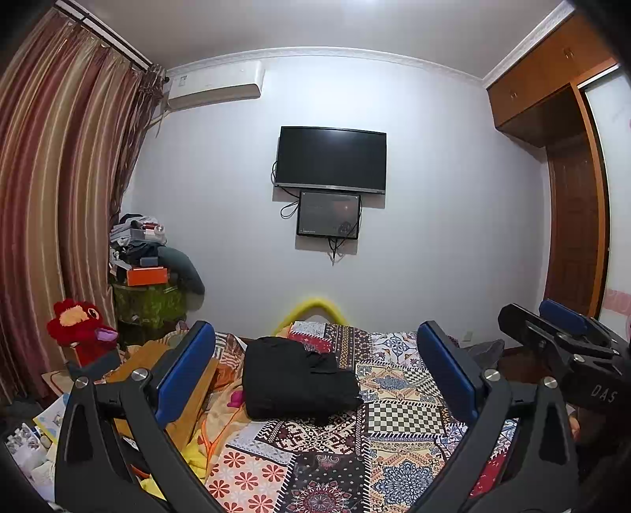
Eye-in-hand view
Depth check: which is nearer the camera, the spot at (146, 117) or the piled stand at (150, 276)?
=> piled stand at (150, 276)
In this picture, how far from the camera is the patchwork bedspread at (398, 418) in m? Round it. Number only.
=> 0.4
If you measured from the camera, would the black garment at (300, 379) or the TV at (331, 156) be closer?
=> black garment
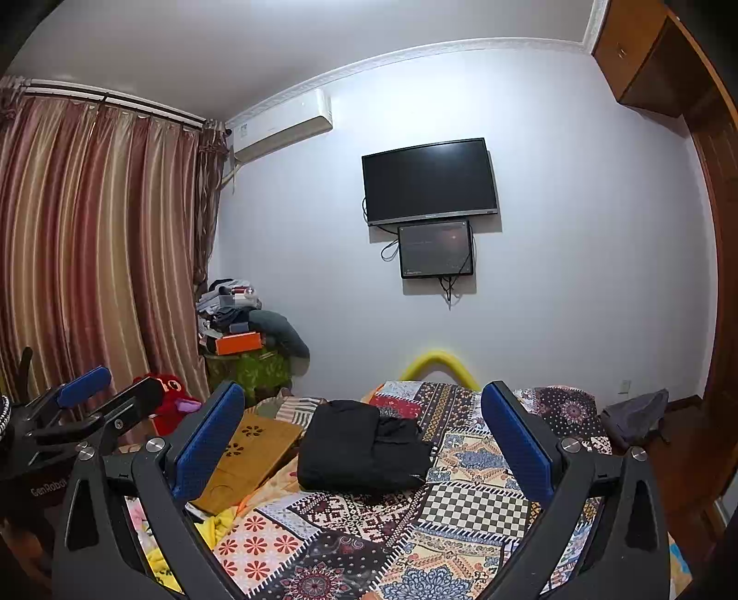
Depth check: which is nearer the camera, the spot at (508, 246) or the wooden lap board at (249, 453)?
=> wooden lap board at (249, 453)
In this picture, how far from the camera is the spot at (348, 92) in m? Round it. Number only.
=> 1.5
If you measured from the camera, would the spot at (313, 427) or the spot at (475, 224) be closer?
=> spot at (313, 427)
